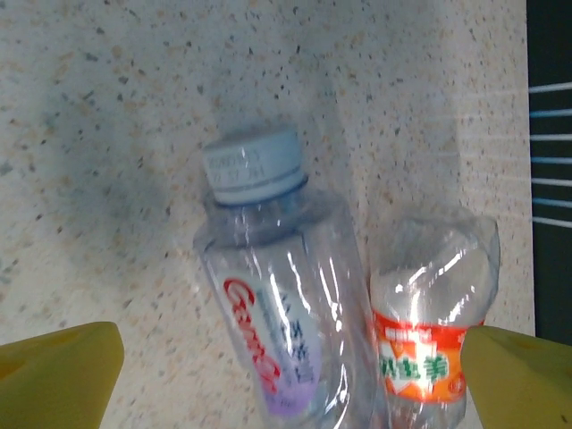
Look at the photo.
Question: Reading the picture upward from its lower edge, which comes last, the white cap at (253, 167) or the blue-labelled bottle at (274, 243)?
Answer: The white cap.

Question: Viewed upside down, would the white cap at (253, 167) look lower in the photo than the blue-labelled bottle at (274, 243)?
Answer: Yes.

